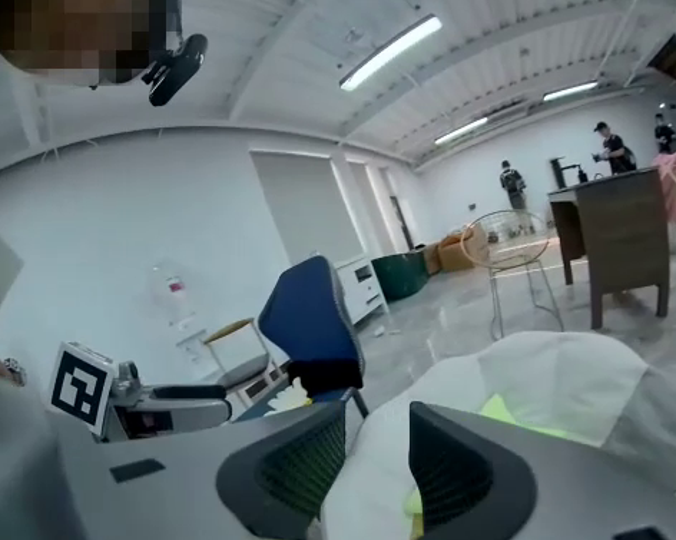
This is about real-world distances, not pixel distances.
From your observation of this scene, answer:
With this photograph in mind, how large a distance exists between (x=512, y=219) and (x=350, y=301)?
4.013 m

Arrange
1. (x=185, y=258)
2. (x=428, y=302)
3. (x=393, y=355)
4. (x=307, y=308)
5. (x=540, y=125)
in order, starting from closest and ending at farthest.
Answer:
(x=307, y=308), (x=393, y=355), (x=185, y=258), (x=428, y=302), (x=540, y=125)

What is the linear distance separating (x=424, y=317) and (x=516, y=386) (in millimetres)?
1538

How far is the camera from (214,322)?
5.646ft

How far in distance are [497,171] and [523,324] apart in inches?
168.50

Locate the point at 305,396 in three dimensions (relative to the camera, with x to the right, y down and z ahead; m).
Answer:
(-0.104, 0.361, 0.570)

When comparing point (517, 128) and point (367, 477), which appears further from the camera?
point (517, 128)

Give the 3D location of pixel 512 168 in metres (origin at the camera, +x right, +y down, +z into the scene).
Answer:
(3.507, -2.291, 3.517)

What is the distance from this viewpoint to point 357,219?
3556 millimetres

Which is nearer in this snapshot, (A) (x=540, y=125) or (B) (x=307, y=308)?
(B) (x=307, y=308)

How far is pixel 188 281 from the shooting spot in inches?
62.23

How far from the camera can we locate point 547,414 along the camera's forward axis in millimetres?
313

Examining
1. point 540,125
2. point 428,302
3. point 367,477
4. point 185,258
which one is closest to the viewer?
point 367,477

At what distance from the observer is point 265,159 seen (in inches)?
104.28

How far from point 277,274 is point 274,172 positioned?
135.5 centimetres

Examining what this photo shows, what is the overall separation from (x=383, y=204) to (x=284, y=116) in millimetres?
2337

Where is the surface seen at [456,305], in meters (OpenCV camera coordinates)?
(1.121, 0.326, 1.845)

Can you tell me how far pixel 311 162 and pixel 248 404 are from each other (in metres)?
3.166

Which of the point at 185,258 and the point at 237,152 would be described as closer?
the point at 185,258

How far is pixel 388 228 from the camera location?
4.128 metres

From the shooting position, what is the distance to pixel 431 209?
4.906 meters

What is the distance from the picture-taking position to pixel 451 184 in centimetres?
446.9

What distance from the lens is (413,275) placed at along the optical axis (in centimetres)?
288.1
